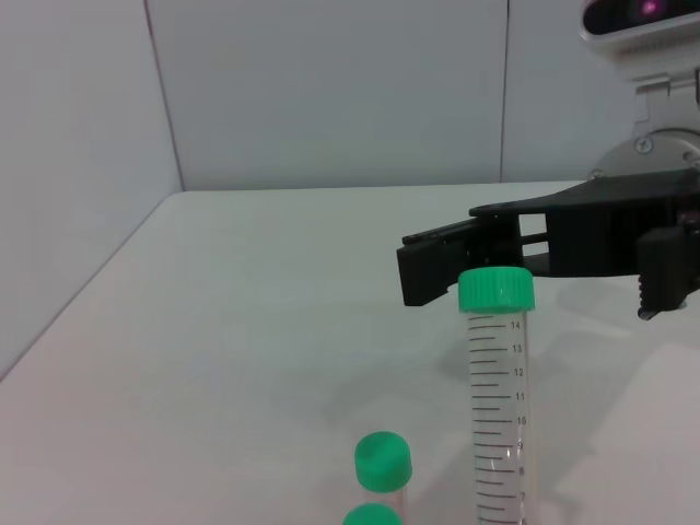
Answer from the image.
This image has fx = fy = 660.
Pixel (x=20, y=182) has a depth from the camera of 49.5 cm.
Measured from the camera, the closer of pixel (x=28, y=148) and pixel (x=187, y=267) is pixel (x=28, y=148).
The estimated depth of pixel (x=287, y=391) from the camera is 45.6 cm.
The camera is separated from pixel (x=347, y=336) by 50.8 cm.
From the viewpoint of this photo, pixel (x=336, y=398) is 44.6 cm away.
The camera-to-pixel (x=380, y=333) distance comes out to 51.0 cm.
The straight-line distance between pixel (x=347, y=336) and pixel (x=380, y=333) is 2.5 cm.
